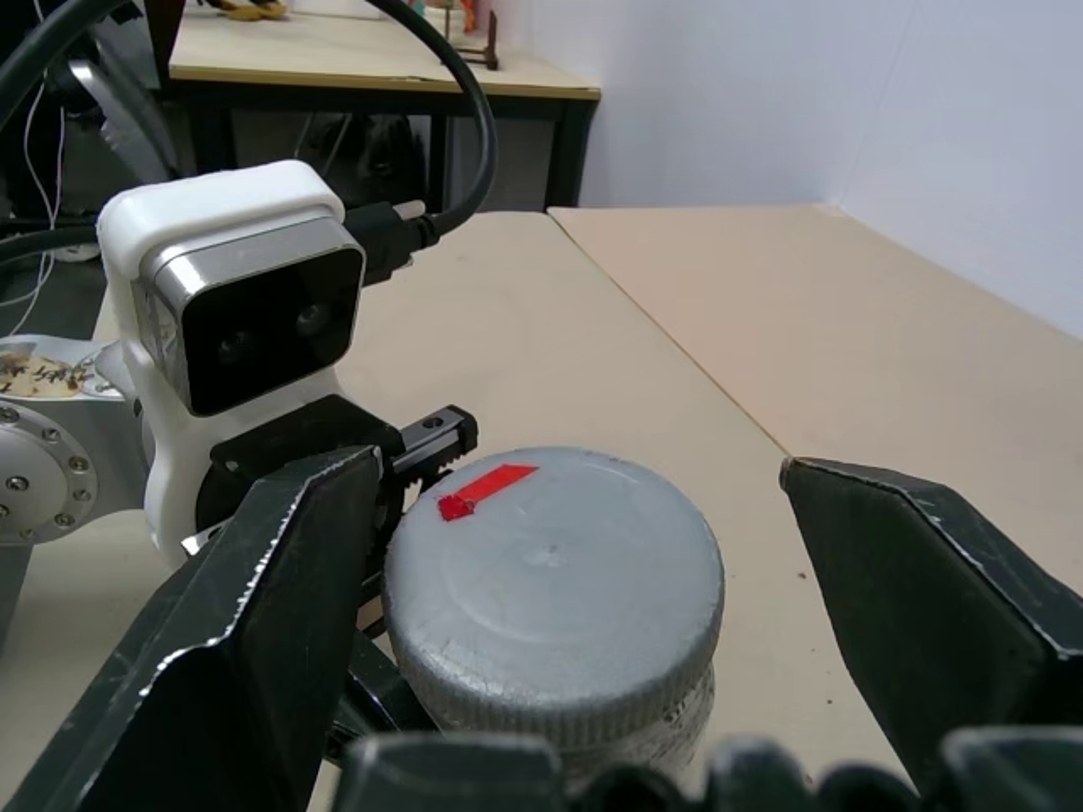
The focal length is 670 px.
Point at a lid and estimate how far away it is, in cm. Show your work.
Position in the image: (560, 594)
Edges: (383, 595), (720, 629)
Apparent span = sqrt((720 - 383)^2 + (629 - 595)^2) = 339 px
Real span ≈ 4.4 cm
Distance = focal length * real span / apparent span = 670 * 4.4 / 339 = 8.7 cm
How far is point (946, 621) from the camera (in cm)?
6.7
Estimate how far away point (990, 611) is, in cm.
6.2
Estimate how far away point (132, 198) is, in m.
0.128
